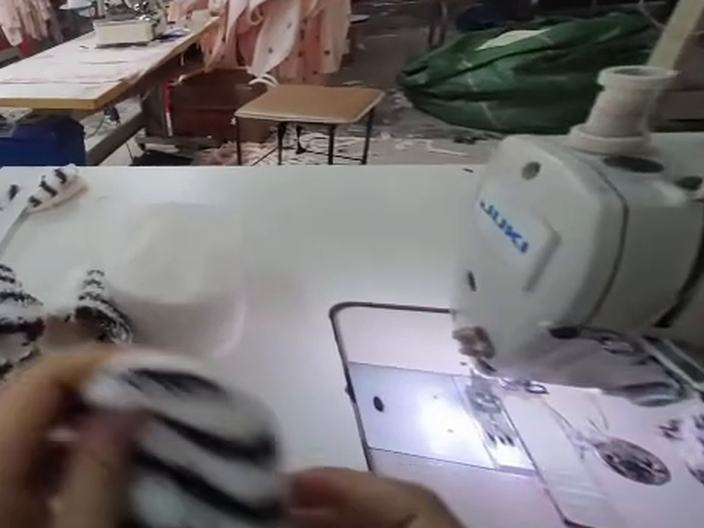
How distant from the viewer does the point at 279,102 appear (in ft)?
5.28

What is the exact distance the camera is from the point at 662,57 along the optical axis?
2.20 m

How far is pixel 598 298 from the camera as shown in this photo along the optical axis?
239 mm

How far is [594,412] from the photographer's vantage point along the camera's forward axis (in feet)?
1.33

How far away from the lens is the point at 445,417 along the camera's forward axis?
14.98 inches

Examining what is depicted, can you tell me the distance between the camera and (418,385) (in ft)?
1.30

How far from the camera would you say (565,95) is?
8.506 feet

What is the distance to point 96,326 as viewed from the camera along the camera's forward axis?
28.7cm
